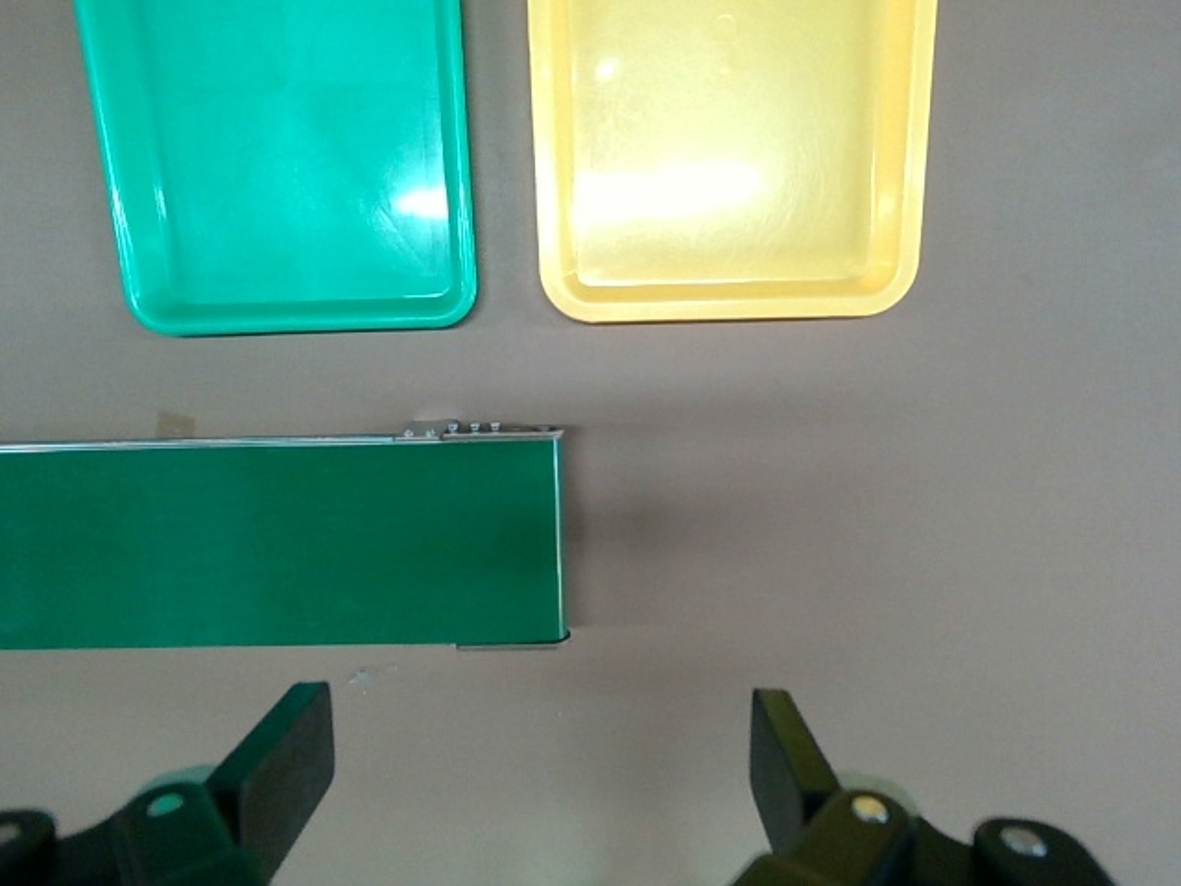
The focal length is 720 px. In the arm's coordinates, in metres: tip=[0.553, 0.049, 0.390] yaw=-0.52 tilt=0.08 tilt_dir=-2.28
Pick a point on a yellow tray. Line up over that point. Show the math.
Yellow tray: pixel (731, 146)
Where the gripper would land: (583, 427)
Offset right in the picture ≈ 0.109 m
Offset up in the picture ≈ 0.202 m
Picture right, in the arm's axes = (cos(yaw), sin(yaw)) = (cos(-0.52), sin(-0.52)) = (0.868, -0.497)
Picture up, in the arm's axes = (-sin(yaw), cos(yaw)) = (0.497, 0.868)
Move = offset right × picture right + offset up × picture up = 0.109 × (0.868, -0.497) + 0.202 × (0.497, 0.868) = (0.195, 0.121) m
Goal = tip + move = (0.553, 0.049) + (0.195, 0.121) = (0.748, 0.170) m
Length of the move = √(0.195² + 0.121²) = 0.229 m
Lined up before the move (within 0.02 m)? 0.229 ≥ 0.02, so no
